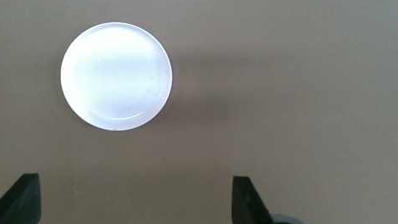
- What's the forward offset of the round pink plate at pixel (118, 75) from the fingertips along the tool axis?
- 0.401 metres from the fingertips.
